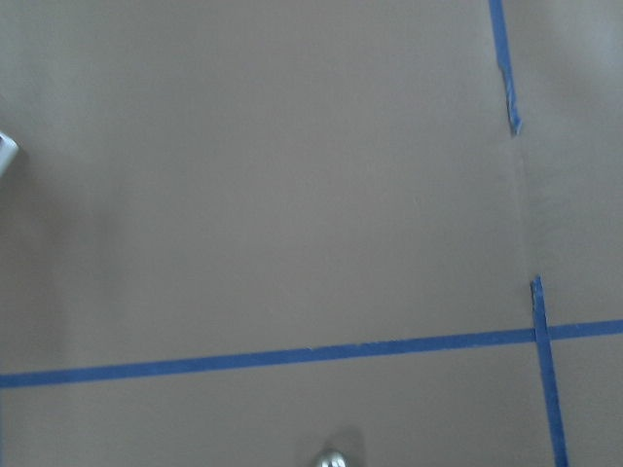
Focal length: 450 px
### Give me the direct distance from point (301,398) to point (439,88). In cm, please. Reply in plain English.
In the real scene, point (301,398) and point (439,88) are separated by 26.8 centimeters, point to point.

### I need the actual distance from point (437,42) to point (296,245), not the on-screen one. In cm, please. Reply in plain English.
A string stretched from point (437,42) to point (296,245) would measure 20.5 centimeters.

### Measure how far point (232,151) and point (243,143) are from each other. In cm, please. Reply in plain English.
In the real scene, point (232,151) and point (243,143) are separated by 1.1 centimeters, point to point.

